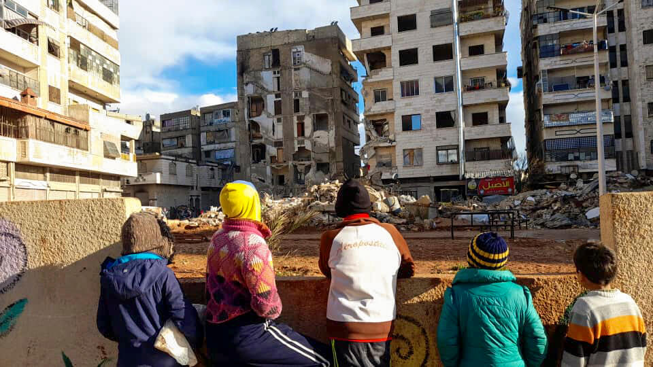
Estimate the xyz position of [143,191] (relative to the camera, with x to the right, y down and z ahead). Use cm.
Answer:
(-1830, 85, 4400)

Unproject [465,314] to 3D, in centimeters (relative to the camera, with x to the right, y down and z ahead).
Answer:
(80, 76, 255)

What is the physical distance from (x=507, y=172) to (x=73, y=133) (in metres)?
31.6

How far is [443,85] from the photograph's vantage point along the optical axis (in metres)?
36.8

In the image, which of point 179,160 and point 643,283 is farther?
point 179,160

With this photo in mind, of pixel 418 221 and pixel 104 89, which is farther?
pixel 104 89

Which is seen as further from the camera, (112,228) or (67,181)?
(67,181)

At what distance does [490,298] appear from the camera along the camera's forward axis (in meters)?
2.51

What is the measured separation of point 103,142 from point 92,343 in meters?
32.2

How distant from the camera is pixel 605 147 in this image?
34688 mm

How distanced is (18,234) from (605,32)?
4190cm

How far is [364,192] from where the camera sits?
9.11 feet

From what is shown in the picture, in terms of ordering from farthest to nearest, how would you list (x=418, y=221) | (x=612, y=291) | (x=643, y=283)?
(x=418, y=221) > (x=643, y=283) > (x=612, y=291)

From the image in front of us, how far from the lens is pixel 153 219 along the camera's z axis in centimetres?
286

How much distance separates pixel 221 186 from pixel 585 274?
162 ft

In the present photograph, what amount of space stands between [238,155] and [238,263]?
51654mm

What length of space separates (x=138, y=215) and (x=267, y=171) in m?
43.5

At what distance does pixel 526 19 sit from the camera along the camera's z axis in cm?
4347

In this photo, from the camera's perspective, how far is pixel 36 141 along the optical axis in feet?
81.6

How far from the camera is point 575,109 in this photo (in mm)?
35656

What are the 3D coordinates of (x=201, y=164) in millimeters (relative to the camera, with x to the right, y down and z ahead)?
(-13722, -2131, 48469)

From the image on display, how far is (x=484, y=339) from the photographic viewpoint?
2.48 m

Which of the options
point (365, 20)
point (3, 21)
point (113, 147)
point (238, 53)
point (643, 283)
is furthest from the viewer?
point (238, 53)
